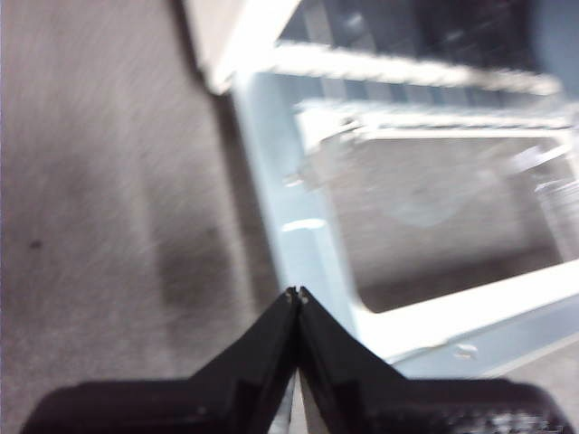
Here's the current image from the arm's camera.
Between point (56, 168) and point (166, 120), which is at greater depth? Point (166, 120)
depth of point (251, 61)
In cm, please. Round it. 19 cm
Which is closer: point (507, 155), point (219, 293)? Point (219, 293)
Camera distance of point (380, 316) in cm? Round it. 19 cm
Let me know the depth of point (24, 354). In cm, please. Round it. 16 cm
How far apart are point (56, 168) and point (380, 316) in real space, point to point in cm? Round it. 16 cm
